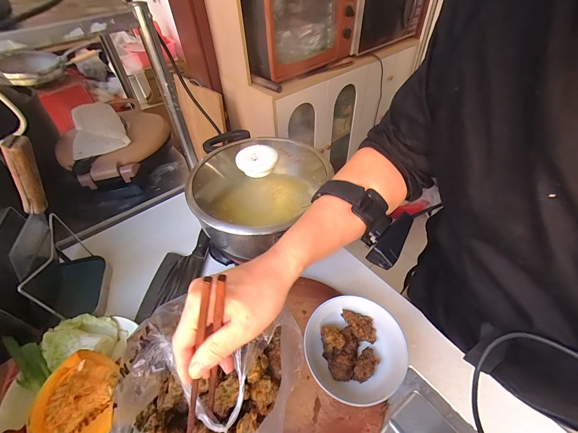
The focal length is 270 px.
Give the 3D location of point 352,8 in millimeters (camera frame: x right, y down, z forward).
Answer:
(250, -823, 1077)

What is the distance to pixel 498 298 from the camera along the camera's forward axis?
272mm

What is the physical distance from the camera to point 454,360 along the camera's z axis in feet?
1.361

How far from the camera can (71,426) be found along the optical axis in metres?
0.338

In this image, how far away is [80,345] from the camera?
398mm

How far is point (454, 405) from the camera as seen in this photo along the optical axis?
1.256 ft

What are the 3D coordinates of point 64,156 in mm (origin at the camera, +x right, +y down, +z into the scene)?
(-560, -151, 679)

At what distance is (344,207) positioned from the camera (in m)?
0.288

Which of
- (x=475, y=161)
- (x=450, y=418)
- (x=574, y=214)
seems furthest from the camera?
(x=450, y=418)

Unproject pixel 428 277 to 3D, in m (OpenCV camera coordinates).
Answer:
(0.221, 0.097, 0.433)

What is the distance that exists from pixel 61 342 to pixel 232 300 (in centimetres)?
35.5

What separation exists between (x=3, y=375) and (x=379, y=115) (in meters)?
1.698

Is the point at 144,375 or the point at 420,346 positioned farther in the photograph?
the point at 420,346

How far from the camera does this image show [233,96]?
1201 mm

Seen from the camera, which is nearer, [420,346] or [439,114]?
[439,114]

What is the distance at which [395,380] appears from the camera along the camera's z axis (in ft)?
1.101

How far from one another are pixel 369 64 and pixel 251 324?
1373 millimetres

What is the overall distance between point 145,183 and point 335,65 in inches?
35.60

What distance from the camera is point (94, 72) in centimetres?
159.6

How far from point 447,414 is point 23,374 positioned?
601 millimetres

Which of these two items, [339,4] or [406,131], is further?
[339,4]

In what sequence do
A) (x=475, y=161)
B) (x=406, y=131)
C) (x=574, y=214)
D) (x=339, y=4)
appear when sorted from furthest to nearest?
(x=339, y=4) → (x=406, y=131) → (x=475, y=161) → (x=574, y=214)

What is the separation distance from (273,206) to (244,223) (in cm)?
6.7
